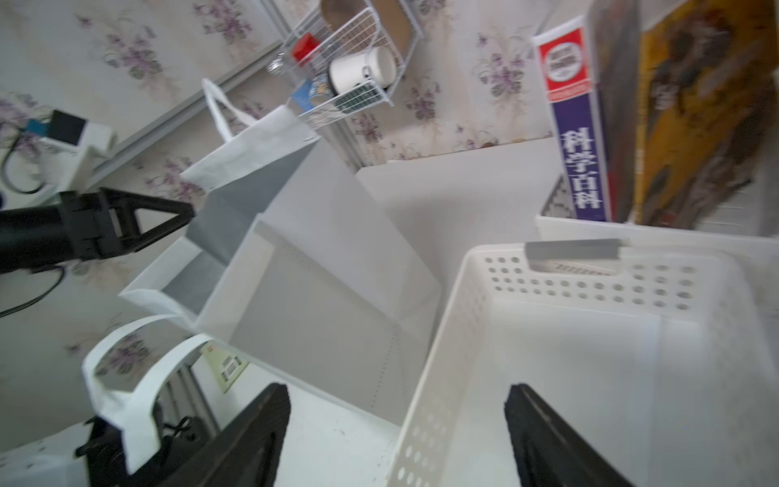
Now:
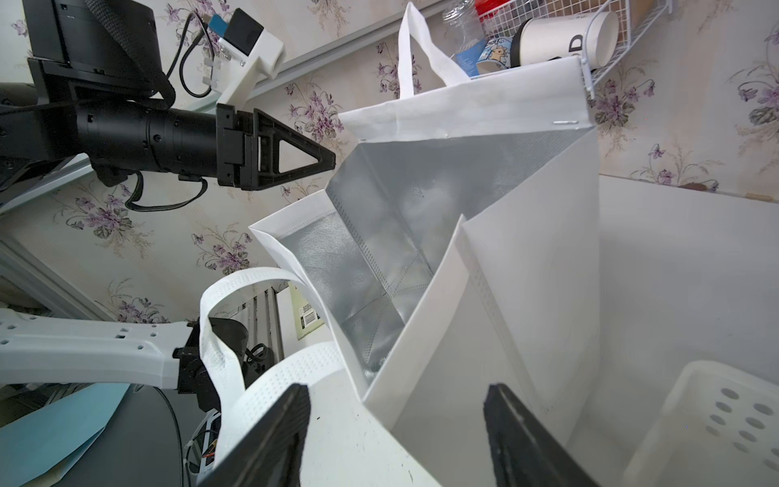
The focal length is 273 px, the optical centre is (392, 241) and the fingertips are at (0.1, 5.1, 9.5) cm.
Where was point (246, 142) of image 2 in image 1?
[98, 217]
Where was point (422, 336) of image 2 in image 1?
[239, 284]
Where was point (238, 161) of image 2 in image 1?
[94, 235]
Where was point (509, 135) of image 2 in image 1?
[294, 153]
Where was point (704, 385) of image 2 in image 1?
[477, 262]
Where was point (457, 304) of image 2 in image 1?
[268, 263]
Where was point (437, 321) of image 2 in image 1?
[250, 274]
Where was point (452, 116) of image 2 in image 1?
[255, 152]
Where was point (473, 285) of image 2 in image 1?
[282, 252]
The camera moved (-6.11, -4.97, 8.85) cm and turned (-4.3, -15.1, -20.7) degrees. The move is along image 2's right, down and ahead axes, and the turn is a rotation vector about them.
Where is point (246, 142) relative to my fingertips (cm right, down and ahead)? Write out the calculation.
In image 1: (98, 217)
Lens distortion: small, but non-square pixels can throw off triangulation
Estimated depth ≈ 23.4 cm
Right of the camera ≈ -12.5 cm
Down from the camera ≈ -7.9 cm
From the fingertips = (right, down, depth) - fingertips = (-12.5, -7.9, 23.4) - (0.1, 5.1, 9.5) = (-12.6, -13.0, 13.9) cm
Between the fingers? no
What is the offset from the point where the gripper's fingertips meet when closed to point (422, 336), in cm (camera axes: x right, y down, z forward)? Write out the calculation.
In image 1: (239, 284)
Lens distortion: small
Corrected for the turn = (239, 284) rotated by (4.3, 15.1, 20.7) degrees = (321, 221)
Parallax in y = 221 - 336 = -115 px
Pixels from centre = 221 - 241 = -20 px
Depth = (focal length · move down - pixels from centre · move ahead) / parallax = (273 · (-4.97) - (-20) · 8.85) / (-115) = (-1356.81 - (-177)) / (-115) = -1179.81 / (-115) = 10.3 cm
Right of the camera ≈ 1.2 cm
Down from the camera ≈ 3.3 cm
From the fingertips = (right, down, depth) - fingertips = (1.2, 3.3, 10.3) - (0.1, 5.1, 9.5) = (1.1, -1.8, 0.8) cm
Between the fingers? maybe
